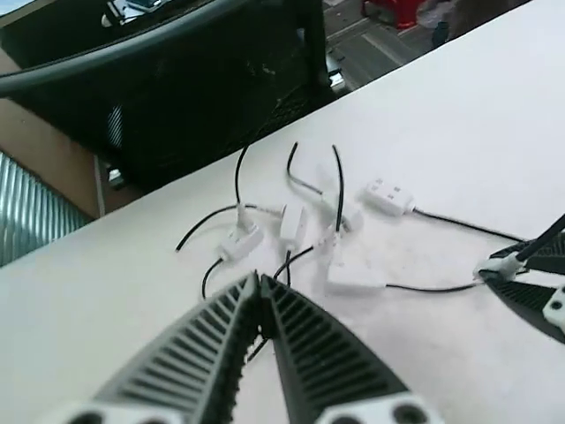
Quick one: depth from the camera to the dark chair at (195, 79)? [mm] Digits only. 619
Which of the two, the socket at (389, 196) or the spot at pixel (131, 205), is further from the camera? spot at pixel (131, 205)
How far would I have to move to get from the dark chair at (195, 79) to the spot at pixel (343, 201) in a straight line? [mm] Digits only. 336
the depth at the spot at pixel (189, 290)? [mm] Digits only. 458
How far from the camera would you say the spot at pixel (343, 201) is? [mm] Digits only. 433
